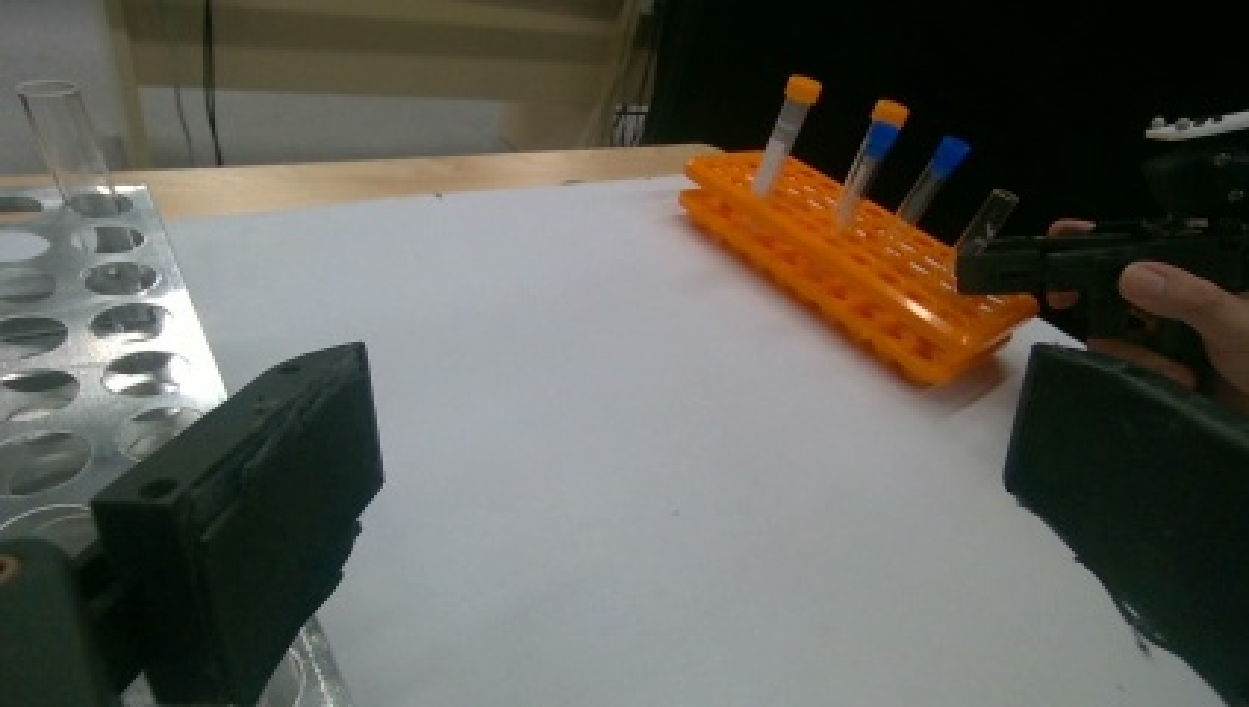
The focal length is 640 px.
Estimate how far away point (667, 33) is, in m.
1.478
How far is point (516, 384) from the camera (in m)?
0.309
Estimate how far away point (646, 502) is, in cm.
27.1
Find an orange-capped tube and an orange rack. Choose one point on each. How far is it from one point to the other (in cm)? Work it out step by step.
Orange-capped tube: pixel (805, 86), depth ≈ 40.4 cm
Orange rack: pixel (870, 272), depth ≈ 40.2 cm
Gap in the image plane ≈ 12.5 cm
Depth gap = 40.4 − 40.2 = 0.2 cm
Distance = √(gap in the image plane² + depth gap²) = √(12.5² + 0.2²) = 12.5 cm
